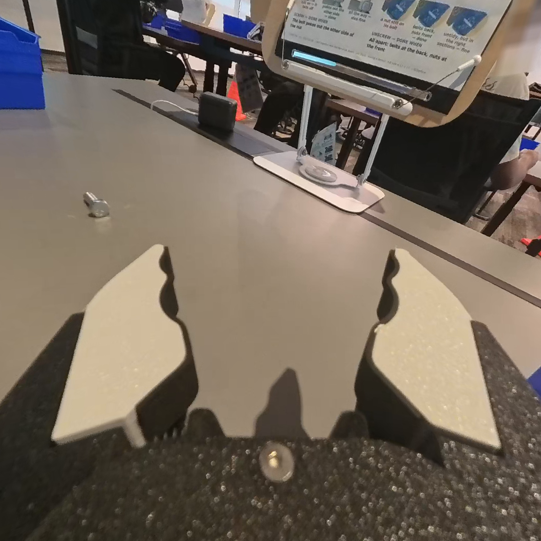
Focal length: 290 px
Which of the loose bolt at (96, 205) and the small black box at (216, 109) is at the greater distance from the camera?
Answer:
Comparing the loose bolt at (96, 205) with the small black box at (216, 109), the object at greater depth is the small black box.
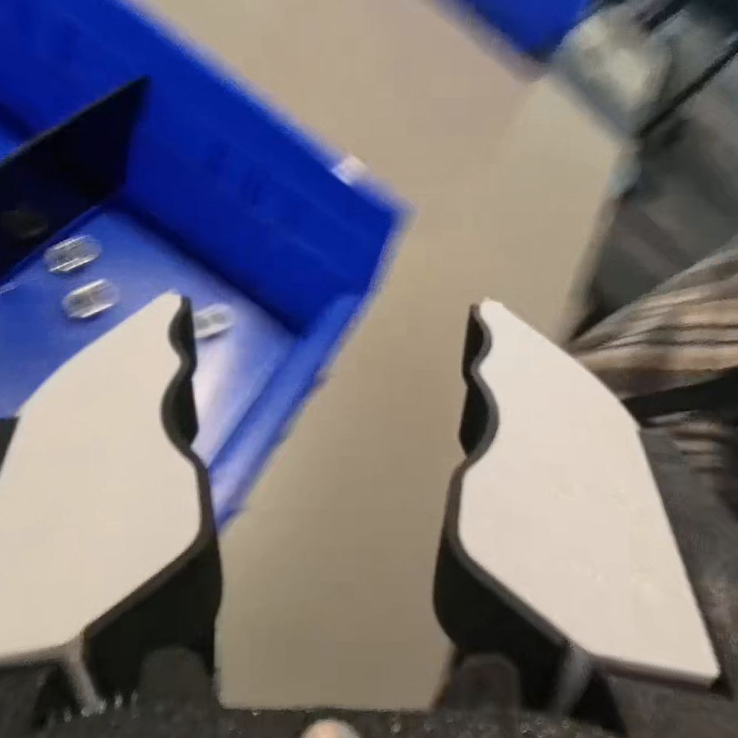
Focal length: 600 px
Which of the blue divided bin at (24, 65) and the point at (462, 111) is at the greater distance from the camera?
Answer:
Comparing the blue divided bin at (24, 65) with the point at (462, 111), the object at greater depth is the point at (462, 111).
